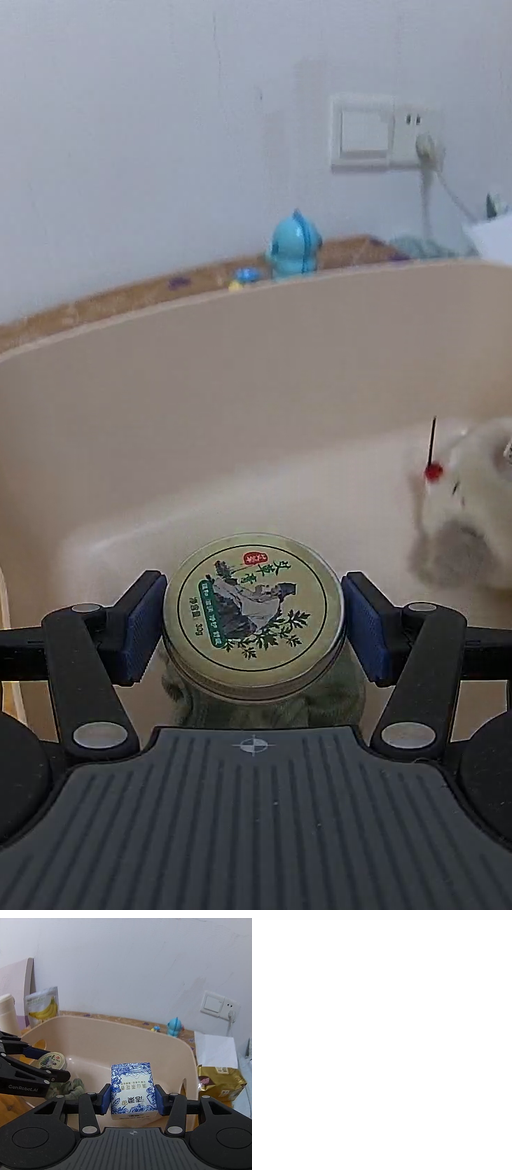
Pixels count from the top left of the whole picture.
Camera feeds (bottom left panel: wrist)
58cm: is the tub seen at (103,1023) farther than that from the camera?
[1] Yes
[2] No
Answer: [2]
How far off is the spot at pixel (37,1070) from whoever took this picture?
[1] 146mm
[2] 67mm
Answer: [1]
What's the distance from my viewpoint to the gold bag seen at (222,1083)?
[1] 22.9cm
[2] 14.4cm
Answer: [1]
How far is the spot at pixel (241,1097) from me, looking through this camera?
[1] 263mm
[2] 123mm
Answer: [1]
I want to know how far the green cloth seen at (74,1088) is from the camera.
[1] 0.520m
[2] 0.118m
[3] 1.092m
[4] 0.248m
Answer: [4]
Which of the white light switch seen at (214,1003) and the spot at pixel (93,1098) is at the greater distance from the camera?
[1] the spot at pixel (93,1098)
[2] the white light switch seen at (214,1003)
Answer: [2]
